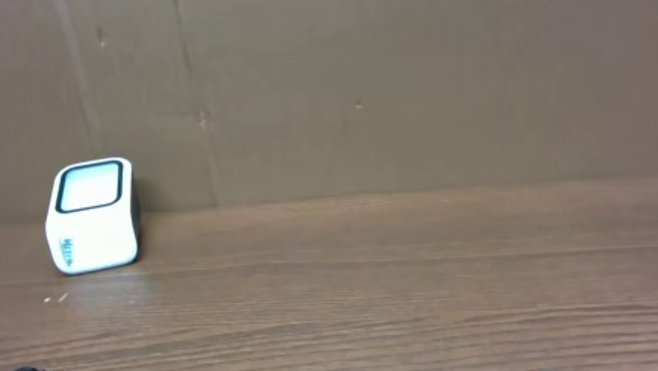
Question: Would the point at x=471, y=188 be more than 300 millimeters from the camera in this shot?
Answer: Yes.

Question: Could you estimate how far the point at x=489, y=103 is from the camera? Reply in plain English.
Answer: The distance between the camera and the point at x=489, y=103 comes out to 589 millimeters.

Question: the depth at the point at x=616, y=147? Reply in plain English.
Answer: The point at x=616, y=147 lies at roughly 607 millimeters from the camera.

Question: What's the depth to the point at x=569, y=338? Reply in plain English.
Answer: The range from the camera to the point at x=569, y=338 is 362 millimeters.

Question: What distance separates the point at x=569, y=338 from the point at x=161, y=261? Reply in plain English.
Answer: Measured point to point, the point at x=569, y=338 and the point at x=161, y=261 are 390 millimeters apart.

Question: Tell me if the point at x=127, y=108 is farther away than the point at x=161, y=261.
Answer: Yes.

